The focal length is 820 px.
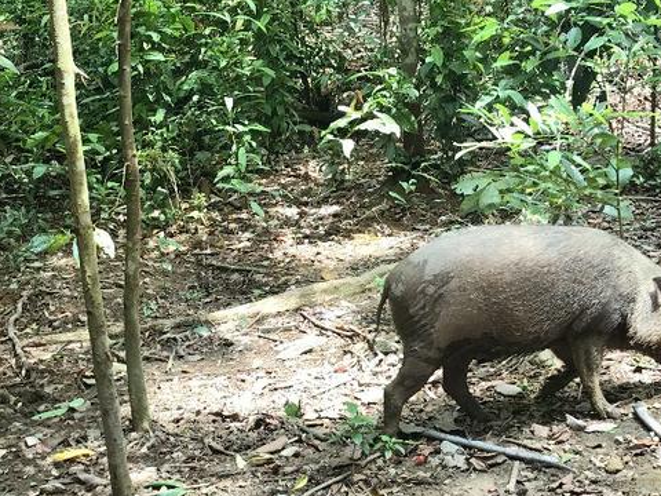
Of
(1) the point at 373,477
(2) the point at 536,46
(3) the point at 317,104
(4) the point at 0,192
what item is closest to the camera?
(1) the point at 373,477

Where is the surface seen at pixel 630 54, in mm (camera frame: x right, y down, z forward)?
(2176, -1404, 6051)

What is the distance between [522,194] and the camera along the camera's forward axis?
19.5ft

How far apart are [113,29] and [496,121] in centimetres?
476

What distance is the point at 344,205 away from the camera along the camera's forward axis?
958 centimetres

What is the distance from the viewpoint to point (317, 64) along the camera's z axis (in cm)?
1150

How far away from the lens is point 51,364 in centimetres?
620

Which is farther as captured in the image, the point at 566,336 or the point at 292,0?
the point at 292,0

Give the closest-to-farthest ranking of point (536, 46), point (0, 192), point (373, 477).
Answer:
1. point (373, 477)
2. point (536, 46)
3. point (0, 192)

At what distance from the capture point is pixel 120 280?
25.7 feet

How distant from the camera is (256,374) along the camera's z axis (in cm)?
586

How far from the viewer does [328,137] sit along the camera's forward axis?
30.1 feet

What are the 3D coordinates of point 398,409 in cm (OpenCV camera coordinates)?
(38, 90, 455)

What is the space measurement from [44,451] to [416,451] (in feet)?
7.37

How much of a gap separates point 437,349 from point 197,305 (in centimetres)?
353

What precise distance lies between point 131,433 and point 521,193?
3314 millimetres

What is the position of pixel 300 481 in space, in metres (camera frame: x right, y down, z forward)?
(-0.16, 1.23, 4.29)

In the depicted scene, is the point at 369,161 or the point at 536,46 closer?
the point at 536,46

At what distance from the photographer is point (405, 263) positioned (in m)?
4.63

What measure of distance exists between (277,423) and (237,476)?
25.4 inches

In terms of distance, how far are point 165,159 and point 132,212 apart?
467 centimetres

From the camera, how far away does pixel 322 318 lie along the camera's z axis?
21.9ft

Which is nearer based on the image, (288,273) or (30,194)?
(288,273)
